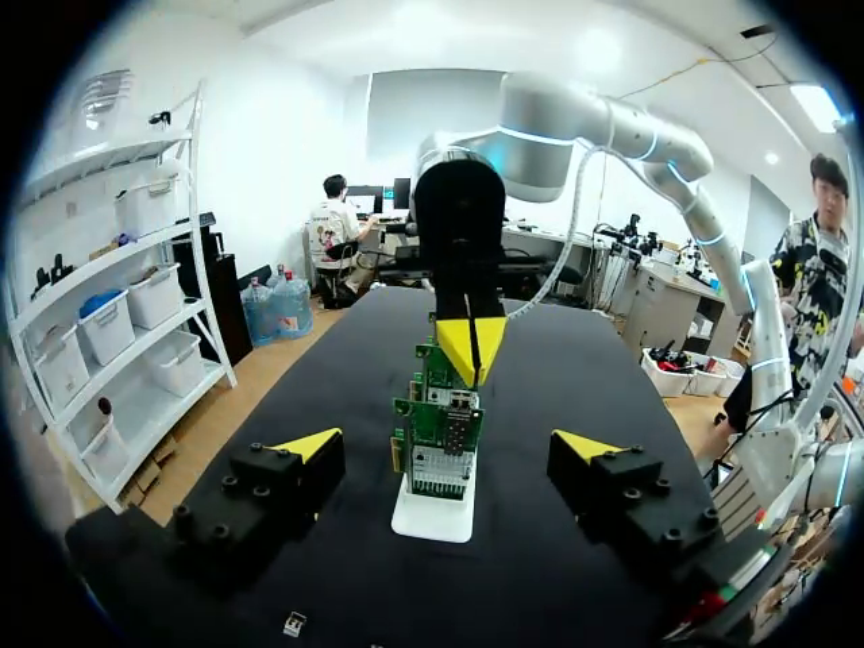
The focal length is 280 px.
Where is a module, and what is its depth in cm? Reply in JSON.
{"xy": [434, 446], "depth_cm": 20.5}
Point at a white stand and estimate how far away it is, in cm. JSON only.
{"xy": [434, 519], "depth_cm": 24.3}
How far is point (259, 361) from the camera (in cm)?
163.1
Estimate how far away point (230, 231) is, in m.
1.626
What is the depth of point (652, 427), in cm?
35.5
